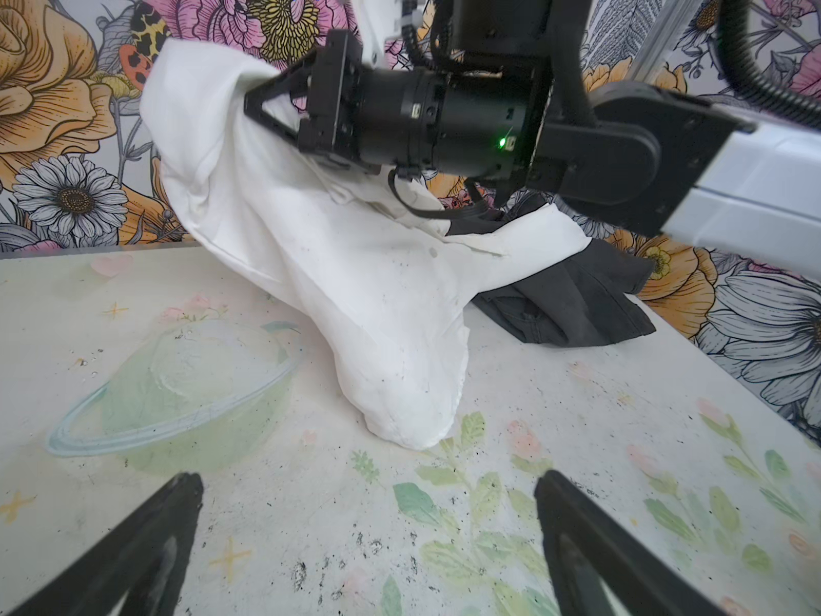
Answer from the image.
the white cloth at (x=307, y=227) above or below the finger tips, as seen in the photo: above
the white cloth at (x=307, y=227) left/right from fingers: left by 5.1 cm
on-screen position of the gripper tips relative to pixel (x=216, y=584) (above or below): above
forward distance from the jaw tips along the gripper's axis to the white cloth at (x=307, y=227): 23.4 cm
